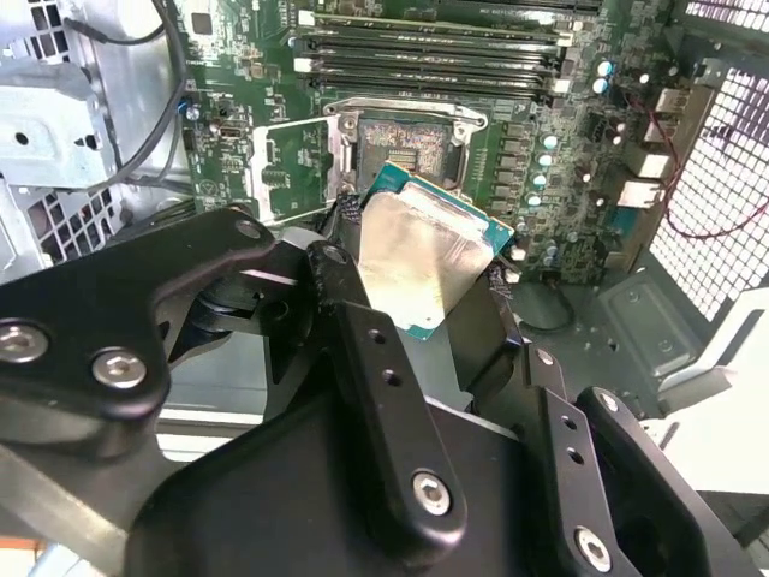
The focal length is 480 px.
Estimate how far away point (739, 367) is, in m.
0.235
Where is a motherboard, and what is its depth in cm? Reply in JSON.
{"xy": [498, 99], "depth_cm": 29.0}
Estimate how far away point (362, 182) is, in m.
0.320
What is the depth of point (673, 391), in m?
0.244
